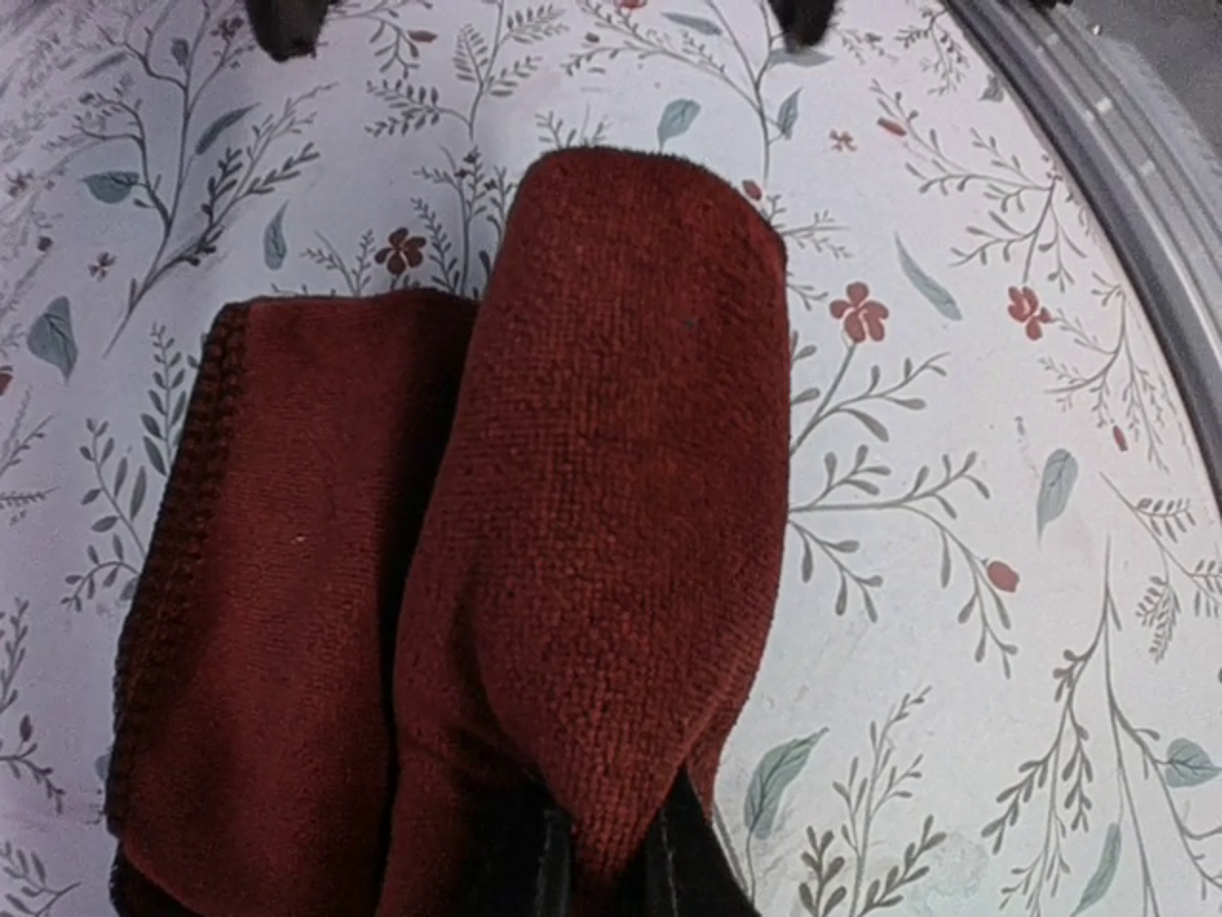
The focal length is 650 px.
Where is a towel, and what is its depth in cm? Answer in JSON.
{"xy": [592, 593], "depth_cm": 7.5}
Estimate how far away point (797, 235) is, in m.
0.17
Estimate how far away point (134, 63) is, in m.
0.19
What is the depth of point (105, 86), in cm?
18.6
